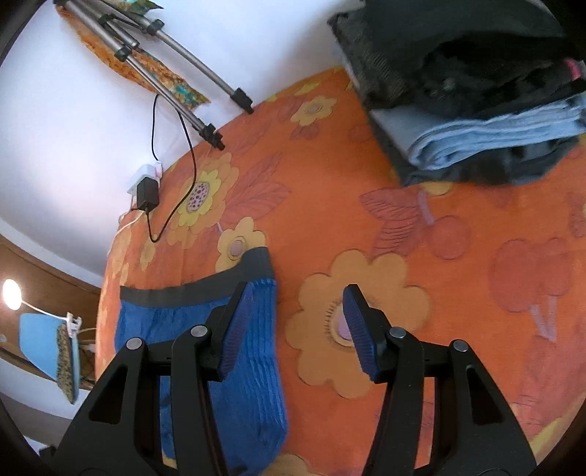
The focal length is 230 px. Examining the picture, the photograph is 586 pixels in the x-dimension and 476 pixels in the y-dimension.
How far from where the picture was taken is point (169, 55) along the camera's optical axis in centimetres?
24.4

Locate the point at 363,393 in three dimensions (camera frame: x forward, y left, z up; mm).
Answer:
(113, -45, -105)

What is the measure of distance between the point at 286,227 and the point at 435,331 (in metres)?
0.15

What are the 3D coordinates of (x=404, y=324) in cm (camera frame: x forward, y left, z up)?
(12.2, -6.9, -5.9)

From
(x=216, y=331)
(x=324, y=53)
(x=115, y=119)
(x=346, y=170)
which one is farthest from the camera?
(x=115, y=119)

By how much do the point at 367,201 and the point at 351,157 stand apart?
0.176 feet

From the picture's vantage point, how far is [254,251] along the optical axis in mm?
192

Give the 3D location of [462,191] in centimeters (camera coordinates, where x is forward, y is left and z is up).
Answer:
(13.3, -12.5, 3.0)

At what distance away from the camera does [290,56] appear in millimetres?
287

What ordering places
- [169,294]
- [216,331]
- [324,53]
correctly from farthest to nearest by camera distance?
[324,53] → [169,294] → [216,331]

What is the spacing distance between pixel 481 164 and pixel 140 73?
414 millimetres

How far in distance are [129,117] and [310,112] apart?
0.39 m

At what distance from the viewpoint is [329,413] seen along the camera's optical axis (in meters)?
0.12

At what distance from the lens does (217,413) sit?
0.14m

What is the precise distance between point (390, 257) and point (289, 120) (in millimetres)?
230

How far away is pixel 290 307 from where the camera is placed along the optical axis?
0.552 feet

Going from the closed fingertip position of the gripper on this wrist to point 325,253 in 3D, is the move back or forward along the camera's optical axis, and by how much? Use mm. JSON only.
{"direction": "forward", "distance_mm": 44}

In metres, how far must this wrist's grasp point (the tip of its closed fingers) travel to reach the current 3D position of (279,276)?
0.06

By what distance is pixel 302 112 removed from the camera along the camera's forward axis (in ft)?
0.91

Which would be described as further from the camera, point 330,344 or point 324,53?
point 324,53

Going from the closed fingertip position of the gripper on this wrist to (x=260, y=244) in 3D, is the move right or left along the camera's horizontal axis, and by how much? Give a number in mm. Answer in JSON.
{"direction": "left", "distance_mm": 32}

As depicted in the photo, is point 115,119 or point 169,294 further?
point 115,119

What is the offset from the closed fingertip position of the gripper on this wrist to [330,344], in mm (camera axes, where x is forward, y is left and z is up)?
(11, -24, -41)

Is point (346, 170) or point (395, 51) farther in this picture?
point (346, 170)

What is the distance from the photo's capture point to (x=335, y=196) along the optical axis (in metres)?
0.19

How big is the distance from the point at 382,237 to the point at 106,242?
3.906ft

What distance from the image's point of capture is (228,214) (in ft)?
0.85
